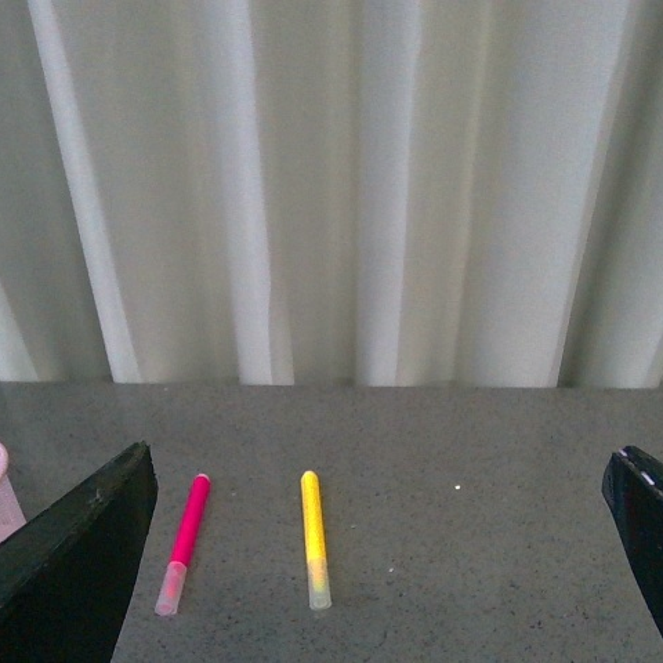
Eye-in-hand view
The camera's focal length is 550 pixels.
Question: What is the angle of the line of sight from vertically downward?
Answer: Around 62°

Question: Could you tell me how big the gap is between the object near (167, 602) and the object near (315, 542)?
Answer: Around 84 mm

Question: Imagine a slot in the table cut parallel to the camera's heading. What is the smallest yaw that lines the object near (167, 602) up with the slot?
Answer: Around 0°

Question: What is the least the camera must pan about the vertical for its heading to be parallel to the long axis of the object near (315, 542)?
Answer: Around 5°

